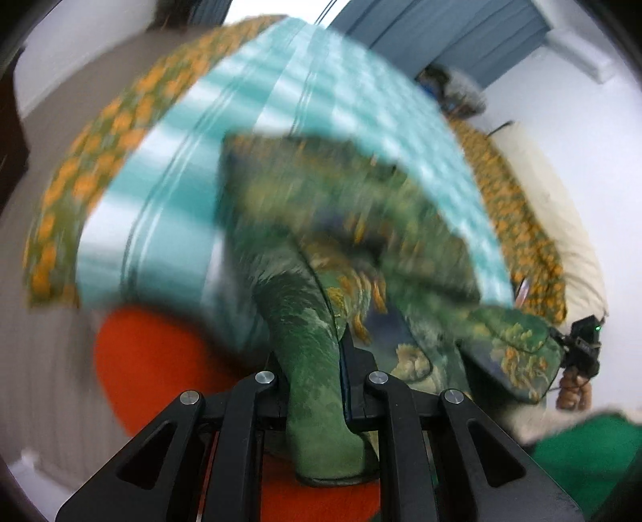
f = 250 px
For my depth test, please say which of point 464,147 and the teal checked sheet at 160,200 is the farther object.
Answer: Looks like point 464,147.
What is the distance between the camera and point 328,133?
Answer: It's about 51.2 cm away.
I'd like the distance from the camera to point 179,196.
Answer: Its depth is about 28.4 cm.
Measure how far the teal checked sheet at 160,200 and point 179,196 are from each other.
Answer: They're about 2.9 cm apart.
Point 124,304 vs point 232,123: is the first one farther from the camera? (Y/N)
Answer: N
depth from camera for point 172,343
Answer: 20.8 cm, roughly.
